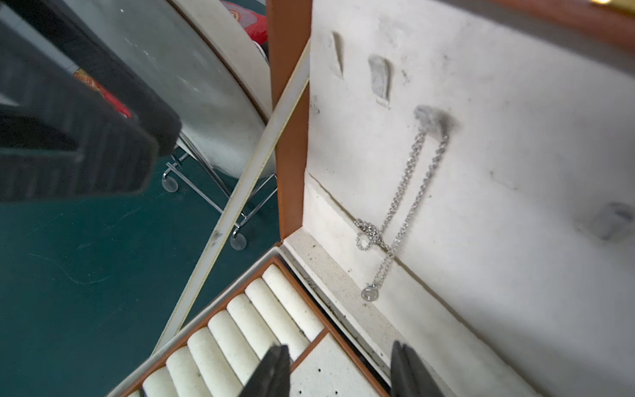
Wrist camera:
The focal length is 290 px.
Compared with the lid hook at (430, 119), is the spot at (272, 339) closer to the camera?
Nope
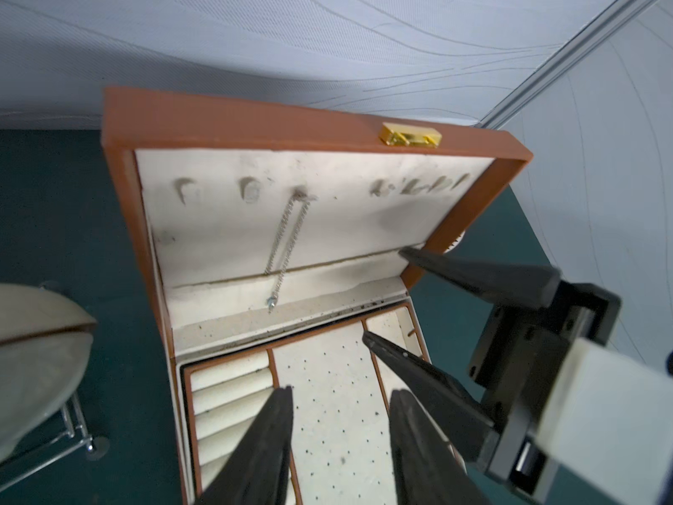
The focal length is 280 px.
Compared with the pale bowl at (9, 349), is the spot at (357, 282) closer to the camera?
Nope
